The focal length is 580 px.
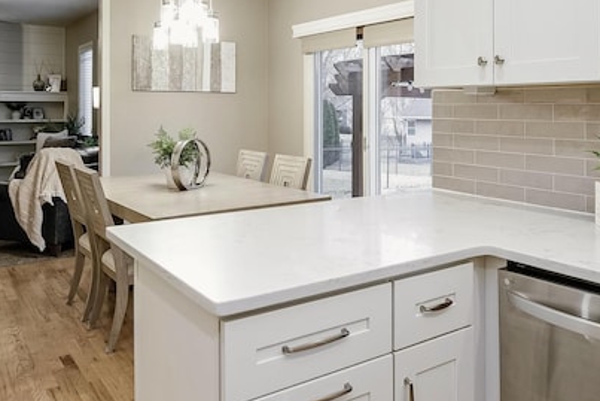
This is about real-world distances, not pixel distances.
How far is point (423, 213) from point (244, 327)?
103 centimetres

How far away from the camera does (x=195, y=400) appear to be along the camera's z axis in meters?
1.26

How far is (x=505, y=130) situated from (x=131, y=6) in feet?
12.3

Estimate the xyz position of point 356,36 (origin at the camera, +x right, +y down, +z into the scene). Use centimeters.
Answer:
(44, -127, 446)

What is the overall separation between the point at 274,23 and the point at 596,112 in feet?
13.4

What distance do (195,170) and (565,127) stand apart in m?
2.32

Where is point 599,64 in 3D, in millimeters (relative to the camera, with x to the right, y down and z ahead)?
(825, -373, 1539)

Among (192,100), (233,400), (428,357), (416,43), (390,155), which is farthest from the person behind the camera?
(192,100)

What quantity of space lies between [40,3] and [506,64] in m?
7.52

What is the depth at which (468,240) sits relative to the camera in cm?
157

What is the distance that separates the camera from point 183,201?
3.18m

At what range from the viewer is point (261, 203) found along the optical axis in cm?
311

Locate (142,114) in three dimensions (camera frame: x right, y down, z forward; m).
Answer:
(-1.33, -0.74, 5.04)

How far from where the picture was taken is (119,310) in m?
3.09

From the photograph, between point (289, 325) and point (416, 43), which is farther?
point (416, 43)

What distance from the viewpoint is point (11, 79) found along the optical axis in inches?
374

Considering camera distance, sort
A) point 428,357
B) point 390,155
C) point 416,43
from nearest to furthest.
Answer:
point 428,357 < point 416,43 < point 390,155

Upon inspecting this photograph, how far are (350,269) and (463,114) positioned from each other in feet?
4.20

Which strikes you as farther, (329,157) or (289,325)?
(329,157)

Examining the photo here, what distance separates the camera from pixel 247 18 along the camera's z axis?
17.9 feet

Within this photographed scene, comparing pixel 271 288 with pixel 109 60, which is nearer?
pixel 271 288

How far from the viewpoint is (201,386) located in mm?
1227

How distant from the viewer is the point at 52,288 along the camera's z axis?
4.24m
